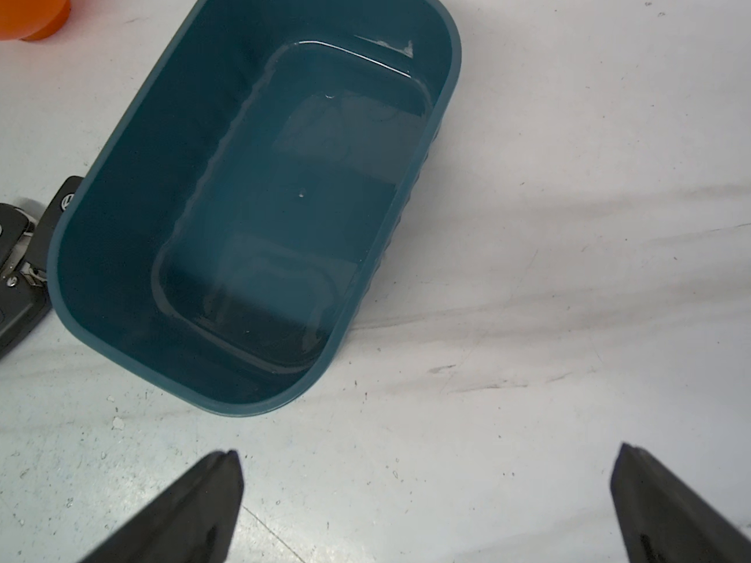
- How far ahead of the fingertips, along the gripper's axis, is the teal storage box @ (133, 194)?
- 16.2 centimetres.
